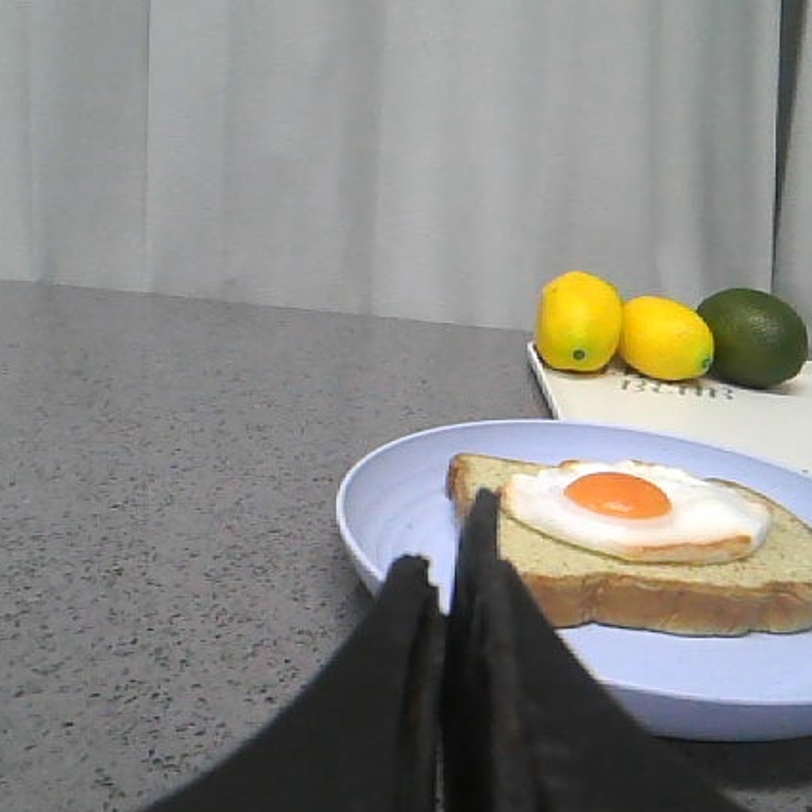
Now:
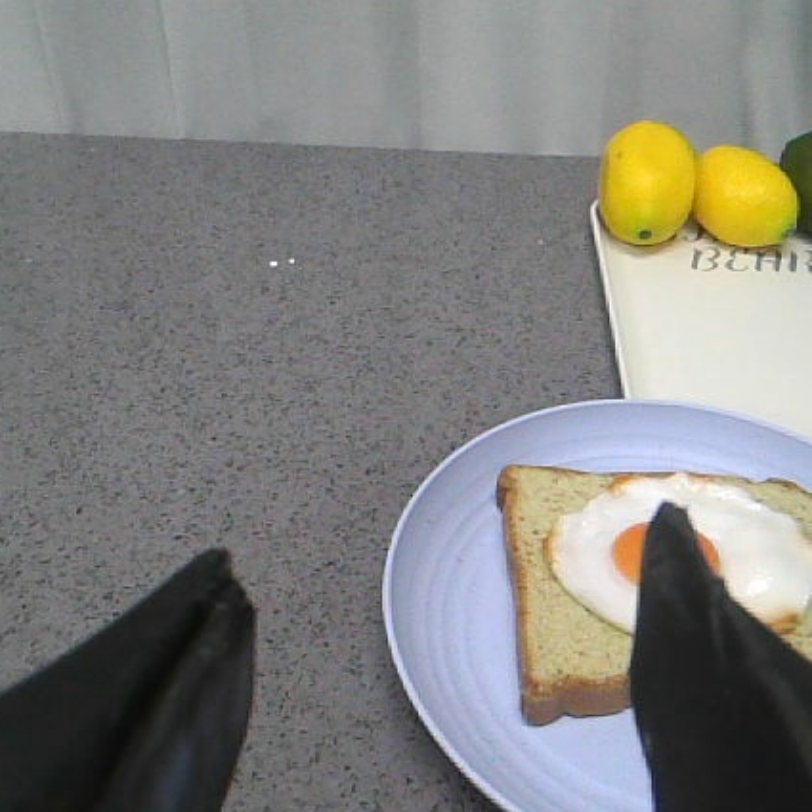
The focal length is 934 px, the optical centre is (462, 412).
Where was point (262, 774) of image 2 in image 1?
[192, 661]
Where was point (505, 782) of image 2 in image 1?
hidden
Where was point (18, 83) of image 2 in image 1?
[0, 231]
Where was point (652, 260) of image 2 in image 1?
[585, 383]
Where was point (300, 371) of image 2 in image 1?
[250, 419]
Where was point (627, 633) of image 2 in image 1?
[584, 549]
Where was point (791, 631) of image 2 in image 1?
[744, 558]
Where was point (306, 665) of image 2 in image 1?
[246, 593]
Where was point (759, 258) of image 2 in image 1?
[682, 389]
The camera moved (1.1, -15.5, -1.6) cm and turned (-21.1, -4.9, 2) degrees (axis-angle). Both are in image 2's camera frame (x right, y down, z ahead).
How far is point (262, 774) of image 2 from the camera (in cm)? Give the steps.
Same point in image 1: (192, 661)
Lens distortion: small
Corrected for the turn = (192, 661) rotated by (21.1, 4.9, -2) degrees = (286, 317)
Disparity in y = 317 - 774 = -457 px
Pixels from centre = 317 - 412 = -95 px
Depth = (focal length × move down - pixels from centre × move ahead) / disparity = (934 × (-15.5) - (-95) × (-1.6)) / (-457) = (-14477 - 152) / (-457) = -14629 / (-457) = 32.0 cm
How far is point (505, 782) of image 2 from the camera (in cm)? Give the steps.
Same point in image 1: hidden, so can't triangulate
Depth ≈ 30.8 cm
